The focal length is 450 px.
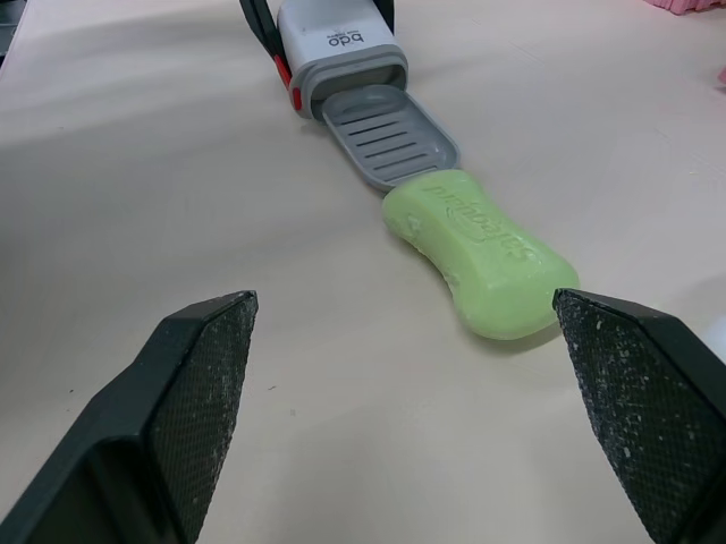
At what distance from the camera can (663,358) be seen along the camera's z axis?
0.218 feet

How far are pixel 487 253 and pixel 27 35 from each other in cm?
47.3

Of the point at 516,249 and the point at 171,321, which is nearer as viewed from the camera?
the point at 171,321

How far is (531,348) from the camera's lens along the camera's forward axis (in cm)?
16.5

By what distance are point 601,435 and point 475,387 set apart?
7.0 centimetres

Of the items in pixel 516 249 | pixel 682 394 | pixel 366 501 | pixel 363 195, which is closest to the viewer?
pixel 682 394

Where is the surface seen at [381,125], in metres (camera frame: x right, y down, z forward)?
(0.010, -0.089, 0.265)

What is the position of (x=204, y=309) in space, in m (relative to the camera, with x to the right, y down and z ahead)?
(-0.030, 0.007, 0.082)

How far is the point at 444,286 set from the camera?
18.8cm

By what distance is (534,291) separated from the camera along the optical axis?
158 mm

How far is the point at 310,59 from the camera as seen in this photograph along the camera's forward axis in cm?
24.5

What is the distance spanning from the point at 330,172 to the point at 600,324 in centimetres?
18.5

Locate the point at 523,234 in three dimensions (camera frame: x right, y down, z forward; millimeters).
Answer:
(63, -16, 175)

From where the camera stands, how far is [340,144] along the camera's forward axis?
0.847 ft

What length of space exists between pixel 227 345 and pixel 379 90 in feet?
0.77

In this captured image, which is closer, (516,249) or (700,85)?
(516,249)

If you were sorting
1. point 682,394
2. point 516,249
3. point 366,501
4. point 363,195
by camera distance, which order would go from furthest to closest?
point 363,195 → point 516,249 → point 366,501 → point 682,394

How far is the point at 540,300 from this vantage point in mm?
158

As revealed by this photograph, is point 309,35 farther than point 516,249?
Yes

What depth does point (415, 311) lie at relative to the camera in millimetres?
179

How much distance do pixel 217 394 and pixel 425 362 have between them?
0.10 metres

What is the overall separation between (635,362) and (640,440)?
1.3cm

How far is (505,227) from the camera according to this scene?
17.7 cm
